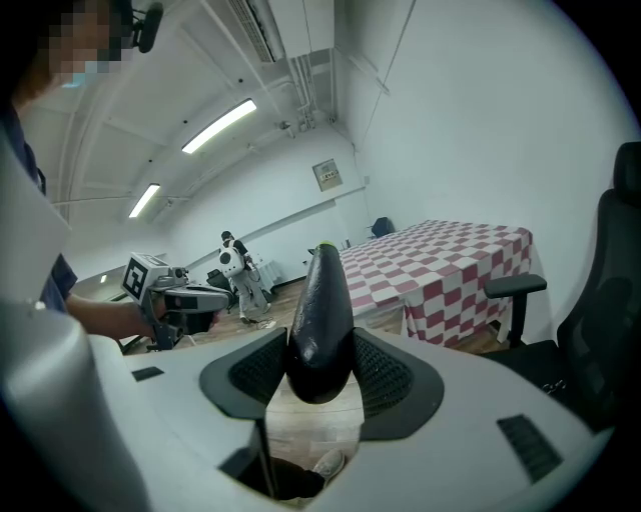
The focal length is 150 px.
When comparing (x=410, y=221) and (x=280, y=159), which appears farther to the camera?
(x=280, y=159)

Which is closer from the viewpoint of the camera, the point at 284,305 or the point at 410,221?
the point at 410,221

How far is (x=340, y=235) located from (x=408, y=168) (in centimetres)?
195.8

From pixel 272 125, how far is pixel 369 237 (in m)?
2.941

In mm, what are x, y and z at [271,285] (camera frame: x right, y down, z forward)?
(-922, 576, 2727)

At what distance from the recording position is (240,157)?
2729 mm

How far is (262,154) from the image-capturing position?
2808mm

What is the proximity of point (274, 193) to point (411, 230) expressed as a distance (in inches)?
107.54

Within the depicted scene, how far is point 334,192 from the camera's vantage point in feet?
9.550

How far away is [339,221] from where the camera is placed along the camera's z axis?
306.8cm

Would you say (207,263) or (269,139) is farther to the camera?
(207,263)

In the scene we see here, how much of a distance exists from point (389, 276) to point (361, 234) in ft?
8.347

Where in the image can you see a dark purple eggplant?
(321, 320)

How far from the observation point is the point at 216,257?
347.4cm

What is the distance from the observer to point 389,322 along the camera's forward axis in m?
0.513

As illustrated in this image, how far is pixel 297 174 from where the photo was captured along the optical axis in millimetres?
2877

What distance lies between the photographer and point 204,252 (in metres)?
3.428

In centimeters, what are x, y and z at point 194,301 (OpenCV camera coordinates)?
(-19.1, 7.1, 18.4)
